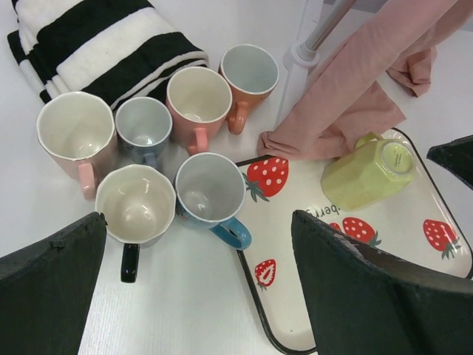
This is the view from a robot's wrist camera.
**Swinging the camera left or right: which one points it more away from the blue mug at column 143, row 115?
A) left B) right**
B

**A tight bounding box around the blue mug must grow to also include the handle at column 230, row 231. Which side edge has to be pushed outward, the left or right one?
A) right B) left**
A

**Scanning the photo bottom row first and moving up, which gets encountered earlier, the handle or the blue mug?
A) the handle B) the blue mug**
A

